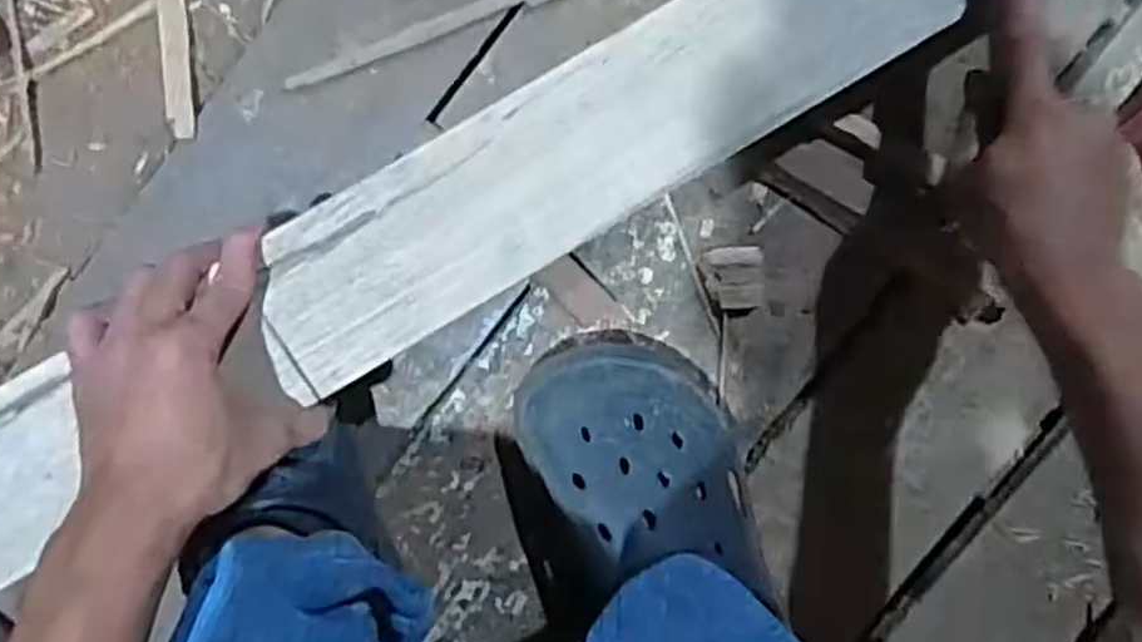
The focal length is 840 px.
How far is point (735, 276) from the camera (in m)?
0.508
